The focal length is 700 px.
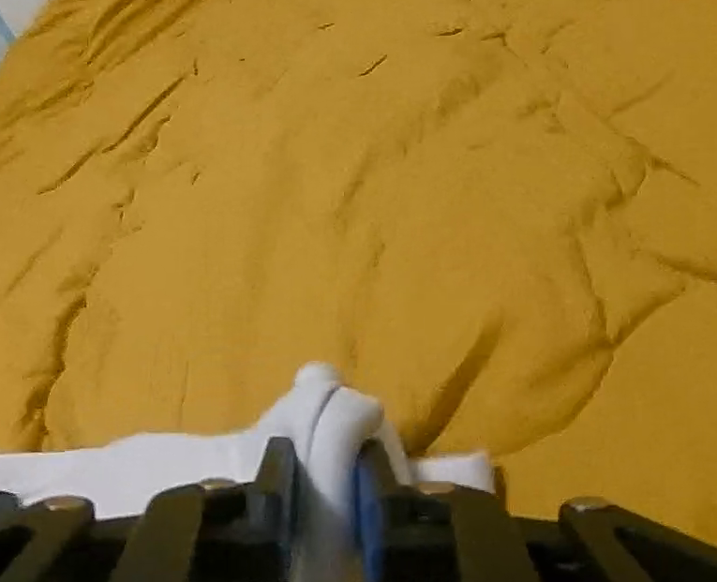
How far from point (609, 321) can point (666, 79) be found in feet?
0.442

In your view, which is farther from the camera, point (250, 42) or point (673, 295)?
point (250, 42)

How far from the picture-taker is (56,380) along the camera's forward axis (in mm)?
412

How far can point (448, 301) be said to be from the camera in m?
0.256

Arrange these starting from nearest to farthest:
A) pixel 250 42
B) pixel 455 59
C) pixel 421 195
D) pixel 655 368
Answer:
1. pixel 655 368
2. pixel 421 195
3. pixel 455 59
4. pixel 250 42

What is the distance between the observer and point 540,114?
314mm

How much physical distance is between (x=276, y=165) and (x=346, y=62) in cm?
13.6

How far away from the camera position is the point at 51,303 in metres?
0.510

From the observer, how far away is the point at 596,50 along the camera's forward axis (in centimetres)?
32.8

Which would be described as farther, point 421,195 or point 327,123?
point 327,123

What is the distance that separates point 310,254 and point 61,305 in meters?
0.247

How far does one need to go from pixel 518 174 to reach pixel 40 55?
1424 millimetres

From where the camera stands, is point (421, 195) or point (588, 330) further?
point (421, 195)

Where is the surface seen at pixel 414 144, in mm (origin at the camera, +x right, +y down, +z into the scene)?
(29, -76, 362)

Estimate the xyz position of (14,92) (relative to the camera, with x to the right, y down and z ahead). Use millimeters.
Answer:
(-760, -443, 1395)

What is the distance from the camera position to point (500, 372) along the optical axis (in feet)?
0.702

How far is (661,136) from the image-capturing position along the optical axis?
0.251 meters

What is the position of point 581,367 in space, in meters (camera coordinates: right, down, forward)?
(0.065, 0.022, 0.198)

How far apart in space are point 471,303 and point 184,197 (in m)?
0.332

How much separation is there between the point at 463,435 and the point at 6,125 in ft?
4.760

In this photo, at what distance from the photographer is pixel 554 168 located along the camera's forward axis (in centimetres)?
27.7

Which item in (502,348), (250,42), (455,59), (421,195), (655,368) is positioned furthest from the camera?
(250,42)

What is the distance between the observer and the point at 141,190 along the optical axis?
597 mm
